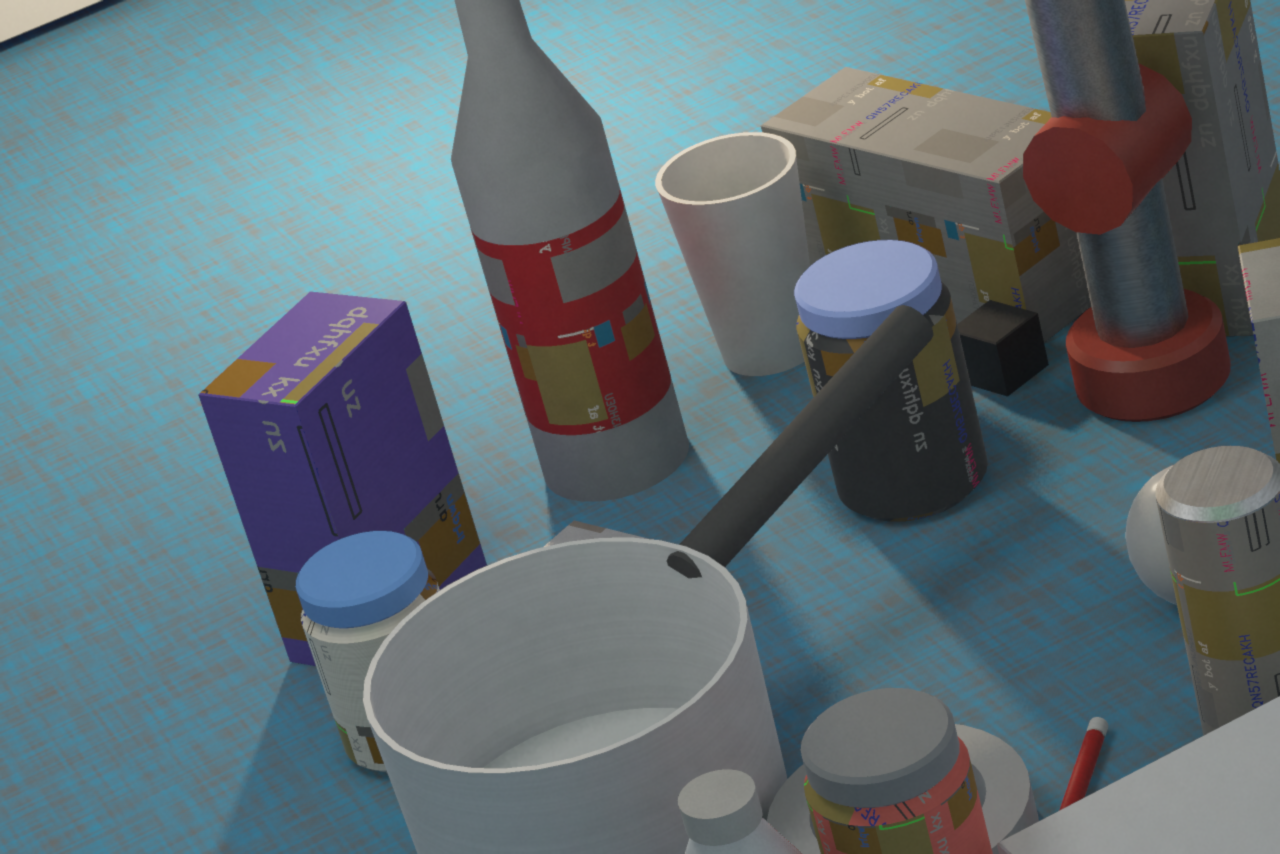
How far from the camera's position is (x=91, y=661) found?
1.943 metres

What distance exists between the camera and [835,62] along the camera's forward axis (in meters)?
2.318

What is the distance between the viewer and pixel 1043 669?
1747 millimetres

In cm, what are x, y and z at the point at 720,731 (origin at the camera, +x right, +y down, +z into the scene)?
(3.4, 12.8, 163.8)

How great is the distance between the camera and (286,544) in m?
1.849

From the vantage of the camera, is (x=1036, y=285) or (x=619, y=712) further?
(x=1036, y=285)

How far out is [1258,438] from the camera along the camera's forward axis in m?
1.866

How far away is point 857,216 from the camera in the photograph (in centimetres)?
203.0

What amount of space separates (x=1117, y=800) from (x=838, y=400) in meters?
0.307

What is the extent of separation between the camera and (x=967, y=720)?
1.728 meters

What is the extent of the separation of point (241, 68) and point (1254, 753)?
3.817ft

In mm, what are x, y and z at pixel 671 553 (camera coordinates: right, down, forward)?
(14, 56, 1728)

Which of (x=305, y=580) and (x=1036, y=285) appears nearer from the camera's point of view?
(x=305, y=580)

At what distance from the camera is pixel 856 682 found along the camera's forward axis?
1773 millimetres

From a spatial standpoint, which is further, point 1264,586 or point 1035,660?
point 1035,660

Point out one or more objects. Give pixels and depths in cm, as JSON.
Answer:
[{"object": "box", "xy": [933, 189], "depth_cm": 197.3}, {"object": "can", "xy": [1226, 575], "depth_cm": 159.4}]

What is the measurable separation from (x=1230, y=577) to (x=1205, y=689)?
0.065 meters

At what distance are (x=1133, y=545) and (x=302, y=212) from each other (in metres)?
0.736
